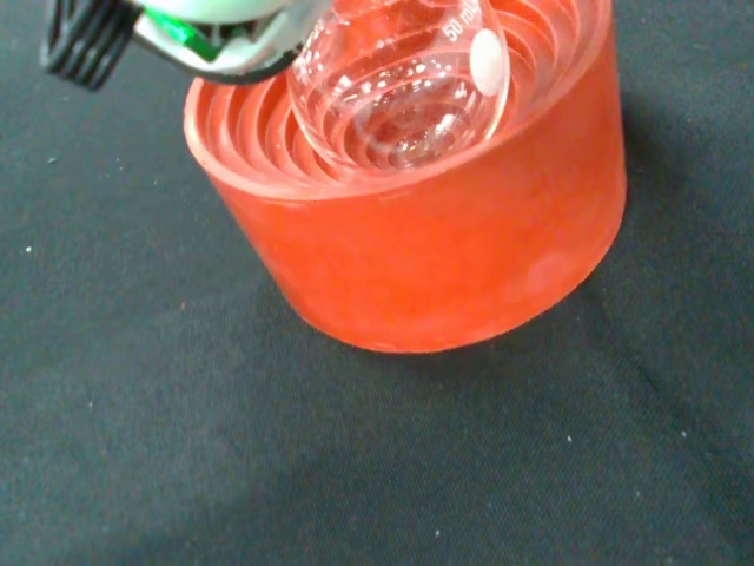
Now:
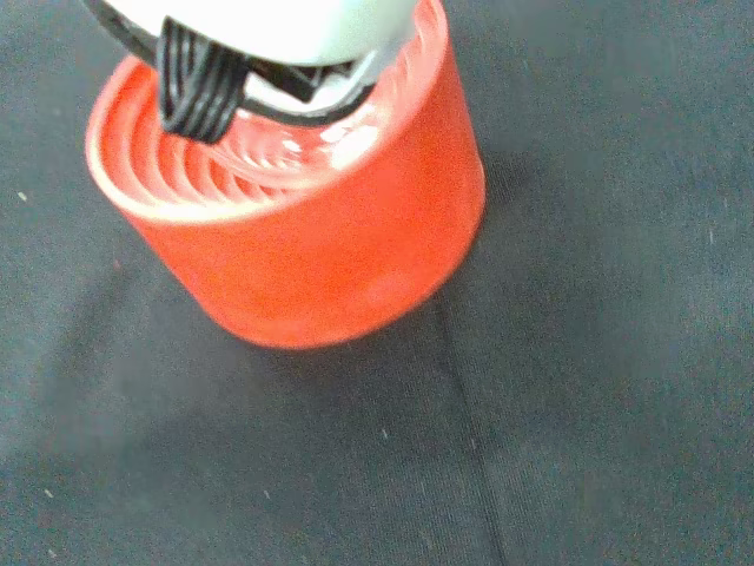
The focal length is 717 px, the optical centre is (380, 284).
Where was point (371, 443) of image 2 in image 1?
[557, 452]
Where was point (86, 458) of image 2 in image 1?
[195, 524]
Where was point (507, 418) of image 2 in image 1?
[718, 398]
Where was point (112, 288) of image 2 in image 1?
[179, 329]
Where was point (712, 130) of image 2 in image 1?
out of view
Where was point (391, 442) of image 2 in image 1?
[582, 447]
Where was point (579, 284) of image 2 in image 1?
[748, 243]
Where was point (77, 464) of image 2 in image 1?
[184, 533]
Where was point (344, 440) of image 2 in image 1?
[521, 453]
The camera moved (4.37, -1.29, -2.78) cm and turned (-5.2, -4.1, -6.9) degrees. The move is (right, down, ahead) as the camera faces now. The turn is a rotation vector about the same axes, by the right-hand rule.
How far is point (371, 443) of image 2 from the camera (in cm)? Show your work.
In image 1: (557, 452)
Lens distortion: small
Without the rotation = (557, 452) rotated by (5.2, 4.1, 6.9) degrees = (591, 410)
Disparity in x = 591 - 371 = 220 px
Pixels from centre = 591 - 380 = 211 px
Depth = (focal length * move right - pixels from centre * move ahead) / disparity = (717 * 4.37 - 211 * (-2.78)) / 220 = (3133.29 - (-586.58)) / 220 = 3719.87 / 220 = 16.9 cm
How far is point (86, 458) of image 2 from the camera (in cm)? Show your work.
In image 1: (195, 524)
Lens distortion: small
Without the rotation = (195, 524) rotated by (5.2, 4.1, 6.9) degrees = (230, 431)
Disparity in x = 230 - 86 = 144 px
Pixels from centre = 230 - 380 = -150 px
Depth = (focal length * move right - pixels from centre * move ahead) / disparity = (717 * 4.37 - (-150) * (-2.78)) / 144 = (3133.29 - 417) / 144 = 2716.29 / 144 = 18.9 cm
